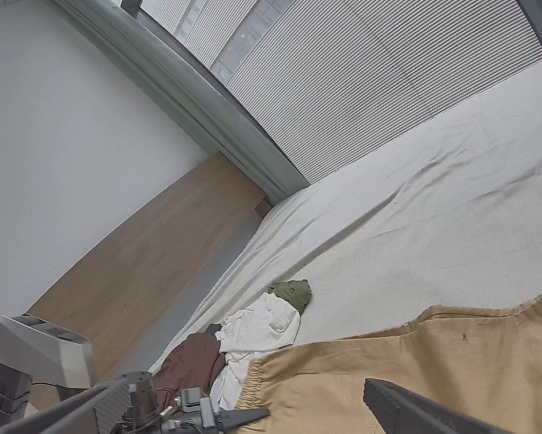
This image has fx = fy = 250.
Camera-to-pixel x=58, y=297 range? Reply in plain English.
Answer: Looks like 71 cm.
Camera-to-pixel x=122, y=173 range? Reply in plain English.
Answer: Looks like 112 cm.
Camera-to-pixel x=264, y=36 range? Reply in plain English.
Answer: Looks like 112 cm.
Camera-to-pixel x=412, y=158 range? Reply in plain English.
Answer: Looks like 73 cm.
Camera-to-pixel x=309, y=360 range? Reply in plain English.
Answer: Looks like 31 cm.
